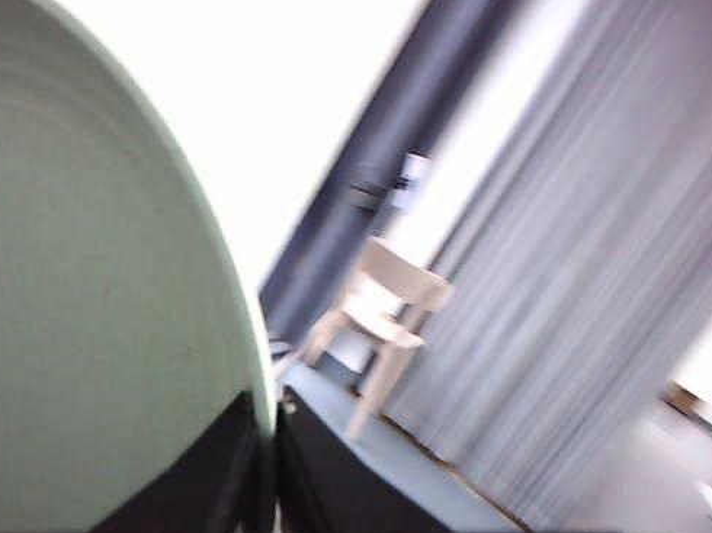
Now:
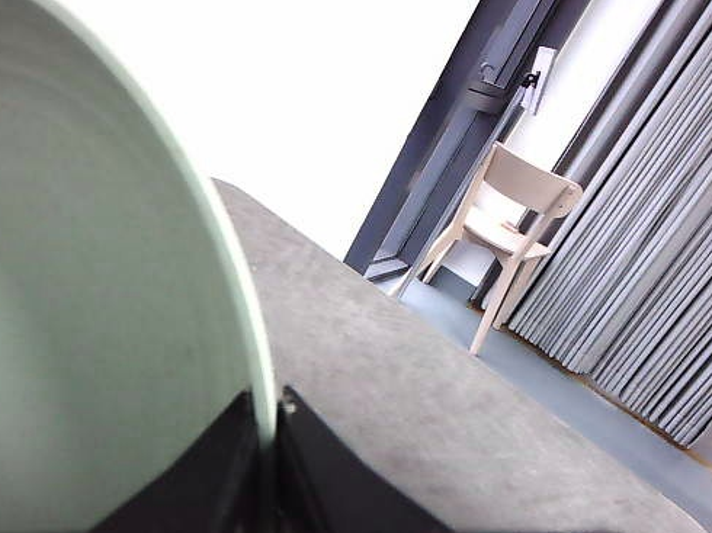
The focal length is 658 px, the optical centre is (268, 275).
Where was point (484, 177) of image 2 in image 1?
[362, 268]
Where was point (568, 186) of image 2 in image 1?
[439, 282]
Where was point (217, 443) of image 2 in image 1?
on the gripper
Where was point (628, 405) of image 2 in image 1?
[492, 496]
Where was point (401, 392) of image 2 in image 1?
hidden
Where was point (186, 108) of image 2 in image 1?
hidden
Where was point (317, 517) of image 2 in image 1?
on the gripper
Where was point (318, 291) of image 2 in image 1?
hidden
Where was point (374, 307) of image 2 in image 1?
hidden
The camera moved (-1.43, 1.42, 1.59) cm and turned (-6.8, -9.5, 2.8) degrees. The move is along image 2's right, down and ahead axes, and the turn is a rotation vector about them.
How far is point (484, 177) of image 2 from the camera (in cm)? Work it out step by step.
Match in image 1: (362, 268)
Lens distortion: small
Without the rotation = (362, 268) rotated by (6.8, 9.5, -2.8) degrees = (476, 180)
Parallax in x = 476 − 484 = -8 px, too small to triangulate
Depth ≈ 275.4 cm
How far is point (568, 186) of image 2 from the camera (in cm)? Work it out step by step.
Match in image 1: (439, 282)
Lens distortion: small
Without the rotation = (439, 282) rotated by (6.8, 9.5, -2.8) degrees = (562, 190)
Parallax in x = 562 − 568 = -6 px, too small to triangulate
Depth ≈ 258.7 cm
